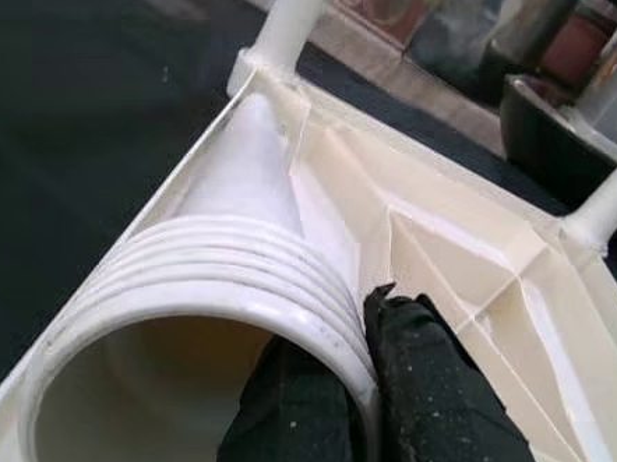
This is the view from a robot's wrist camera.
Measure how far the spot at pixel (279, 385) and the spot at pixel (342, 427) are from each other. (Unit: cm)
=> approximately 0.9 cm
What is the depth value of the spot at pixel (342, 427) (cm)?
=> approximately 6.3 cm
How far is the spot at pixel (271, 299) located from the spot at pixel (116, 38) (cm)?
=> approximately 50.3 cm
